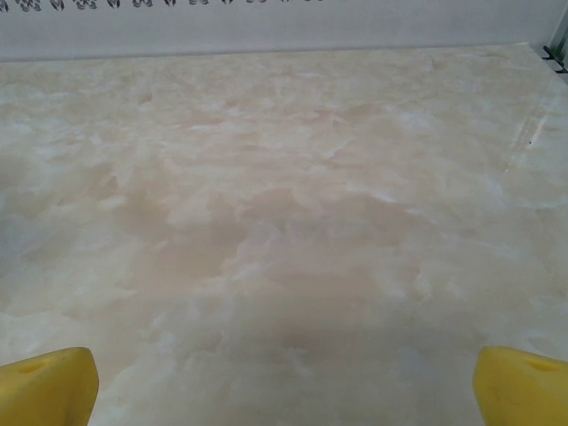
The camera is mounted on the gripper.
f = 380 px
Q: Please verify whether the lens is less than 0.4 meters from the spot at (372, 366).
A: yep
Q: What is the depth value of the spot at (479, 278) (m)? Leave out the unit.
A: 0.200
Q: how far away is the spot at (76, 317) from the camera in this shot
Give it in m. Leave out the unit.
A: 0.193
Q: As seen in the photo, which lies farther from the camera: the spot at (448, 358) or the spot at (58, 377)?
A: spot at (448, 358)
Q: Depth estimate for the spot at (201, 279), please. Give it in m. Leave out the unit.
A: 0.206
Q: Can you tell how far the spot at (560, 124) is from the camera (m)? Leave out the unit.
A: 0.292
